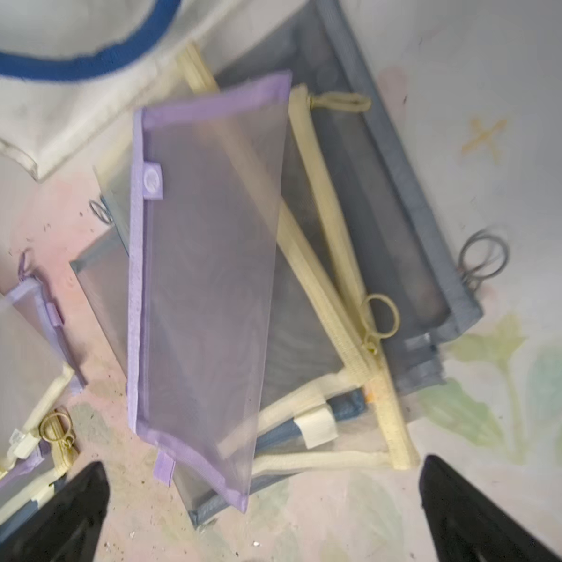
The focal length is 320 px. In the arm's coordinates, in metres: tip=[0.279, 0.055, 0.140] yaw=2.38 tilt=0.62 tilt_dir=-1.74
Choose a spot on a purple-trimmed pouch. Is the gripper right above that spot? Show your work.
Purple-trimmed pouch: at (210, 141)
Where the gripper would land: (320, 385)
Offset right in the image ≈ -0.071 m
Offset up in the image ≈ 0.147 m
Image right, in the arm's axes = (cos(yaw), sin(yaw)) = (cos(2.38), sin(2.38)) = (-0.724, 0.690)
Image up, in the arm's axes = (-sin(yaw), cos(yaw)) = (-0.690, -0.724)
Move = offset right · image right + offset up · image up = -0.071 · (-0.724, 0.690) + 0.147 · (-0.690, -0.724) = (-0.050, -0.155) m
New position = tip + move = (0.279, 0.055) + (-0.050, -0.155) = (0.229, -0.100) m
Length of the move = √((-0.050)² + (-0.155)²) = 0.163 m
Lined up (within 0.02 m)? 0.163 ≥ 0.02, so no
